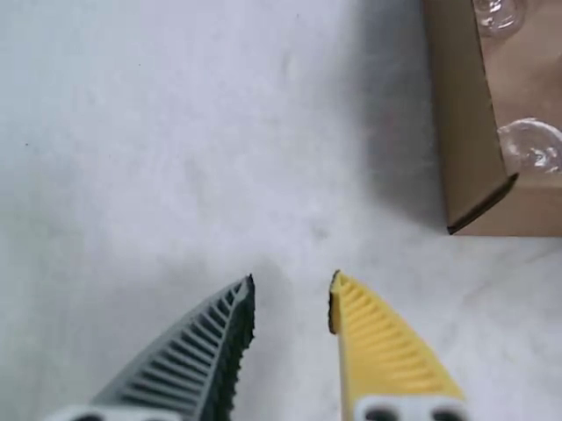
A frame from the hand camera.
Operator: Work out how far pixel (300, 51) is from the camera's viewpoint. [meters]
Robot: Somewhere near 0.170 meters.
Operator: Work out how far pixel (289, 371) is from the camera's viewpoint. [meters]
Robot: Somewhere near 0.149 meters.
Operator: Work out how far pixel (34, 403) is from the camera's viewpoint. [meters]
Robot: Somewhere near 0.146 meters.
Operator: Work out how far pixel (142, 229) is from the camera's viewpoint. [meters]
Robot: Somewhere near 0.156 meters.
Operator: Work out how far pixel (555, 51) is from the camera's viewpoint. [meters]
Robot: Somewhere near 0.165 meters.
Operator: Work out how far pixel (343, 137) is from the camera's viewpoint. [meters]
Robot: Somewhere near 0.160 meters.
